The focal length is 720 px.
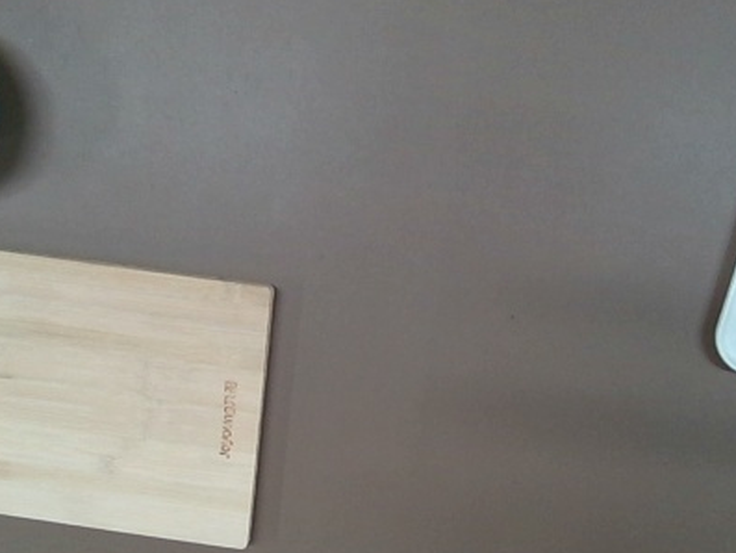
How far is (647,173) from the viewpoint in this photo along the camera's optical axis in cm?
58.3

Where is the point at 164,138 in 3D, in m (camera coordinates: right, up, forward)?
(-0.165, 0.111, 0.597)

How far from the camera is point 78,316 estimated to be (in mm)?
604

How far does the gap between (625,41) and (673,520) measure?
1.332ft

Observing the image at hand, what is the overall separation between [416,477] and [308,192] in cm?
26.3

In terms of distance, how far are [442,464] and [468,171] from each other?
0.251 meters

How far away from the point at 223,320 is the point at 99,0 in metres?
0.269

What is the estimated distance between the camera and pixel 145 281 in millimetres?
598

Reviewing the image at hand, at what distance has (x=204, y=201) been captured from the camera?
0.601m

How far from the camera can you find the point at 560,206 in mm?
589

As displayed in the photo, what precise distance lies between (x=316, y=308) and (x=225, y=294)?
0.076 m

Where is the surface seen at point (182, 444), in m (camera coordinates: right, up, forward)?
(-0.161, -0.146, 0.615)

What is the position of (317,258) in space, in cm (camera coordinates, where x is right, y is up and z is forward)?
(-4.1, 1.4, 60.3)

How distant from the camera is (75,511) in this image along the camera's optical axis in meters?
0.629

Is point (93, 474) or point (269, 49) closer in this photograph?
point (269, 49)

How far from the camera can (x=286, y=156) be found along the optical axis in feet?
1.950

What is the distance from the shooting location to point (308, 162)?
0.594m

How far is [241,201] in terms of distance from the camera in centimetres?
60.0

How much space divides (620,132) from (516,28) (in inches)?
4.56
